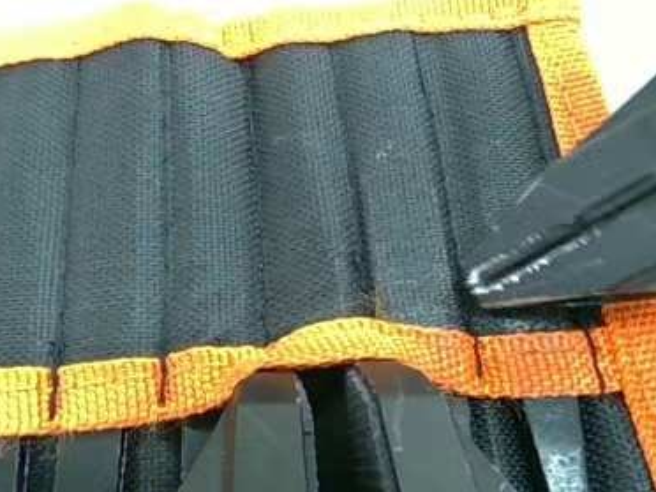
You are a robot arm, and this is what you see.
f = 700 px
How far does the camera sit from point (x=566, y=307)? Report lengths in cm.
It's 10.3 centimetres away.

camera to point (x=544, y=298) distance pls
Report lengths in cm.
10.1 centimetres.

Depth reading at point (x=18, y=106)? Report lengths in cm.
Looks like 12.0 centimetres.

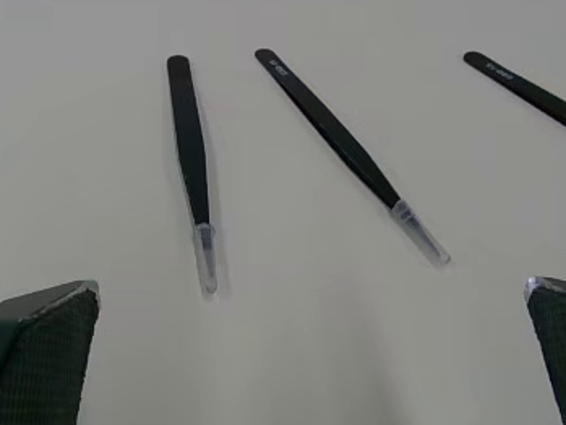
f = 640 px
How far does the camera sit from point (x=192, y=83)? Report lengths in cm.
It's 21.4 centimetres away.

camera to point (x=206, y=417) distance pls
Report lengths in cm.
13.1 centimetres.

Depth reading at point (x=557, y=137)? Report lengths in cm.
Looks like 21.2 centimetres.

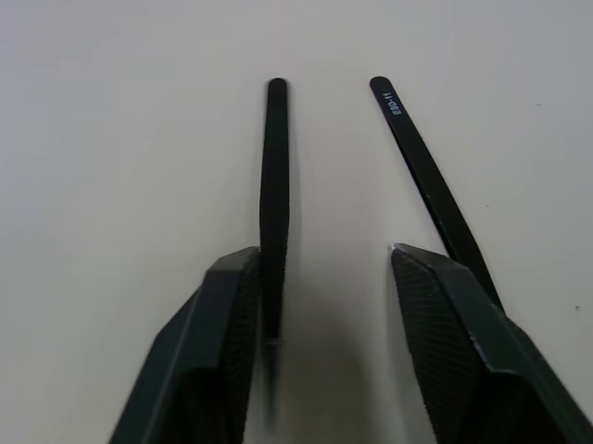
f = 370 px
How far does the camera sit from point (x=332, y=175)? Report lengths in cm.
It's 11.5 centimetres away.

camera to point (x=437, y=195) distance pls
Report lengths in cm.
10.9 centimetres.

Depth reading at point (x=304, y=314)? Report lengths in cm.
Looks like 9.3 centimetres.

